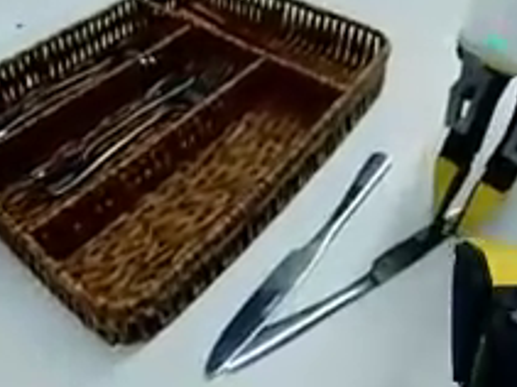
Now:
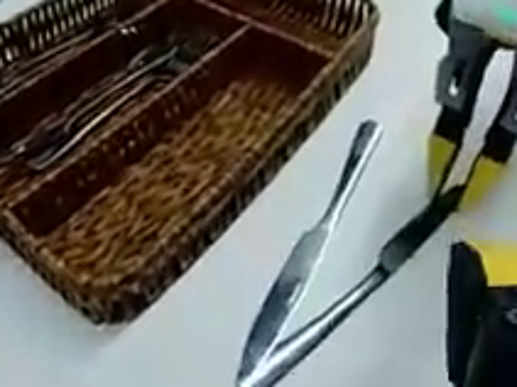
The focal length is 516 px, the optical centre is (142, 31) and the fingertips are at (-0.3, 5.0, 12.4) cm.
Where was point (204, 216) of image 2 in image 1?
[217, 244]
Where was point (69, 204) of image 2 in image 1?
[87, 230]
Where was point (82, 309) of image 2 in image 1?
[98, 331]
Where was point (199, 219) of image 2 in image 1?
[212, 246]
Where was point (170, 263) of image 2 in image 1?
[183, 288]
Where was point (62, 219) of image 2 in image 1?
[80, 243]
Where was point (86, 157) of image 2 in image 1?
[104, 184]
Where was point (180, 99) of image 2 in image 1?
[195, 129]
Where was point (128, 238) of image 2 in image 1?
[143, 264]
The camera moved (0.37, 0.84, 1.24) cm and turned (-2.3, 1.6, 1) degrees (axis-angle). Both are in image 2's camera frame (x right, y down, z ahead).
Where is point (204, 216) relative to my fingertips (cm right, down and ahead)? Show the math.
Same point in image 1: (217, 244)
Lens distortion: too large to triangulate
Depth ≈ 28.3 cm
Right of the camera ≈ 3.6 cm
Down from the camera ≈ 10.7 cm
Offset = (right, down, depth) − fingertips = (3.6, 10.7, 28.3) − (-0.3, 5.0, 12.4) = (3.9, 5.7, 15.9) cm
Is that point where the fingertips would close? no
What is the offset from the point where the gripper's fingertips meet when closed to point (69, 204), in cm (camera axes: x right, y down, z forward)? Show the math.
Same point in image 1: (87, 230)
Lens distortion: too large to triangulate
Depth ≈ 32.9 cm
Right of the camera ≈ -4.9 cm
Down from the camera ≈ 11.6 cm
Offset = (right, down, depth) − fingertips = (-4.9, 11.6, 32.9) − (-0.3, 5.0, 12.4) = (-4.6, 6.6, 20.5) cm
Is that point where the fingertips would close? no
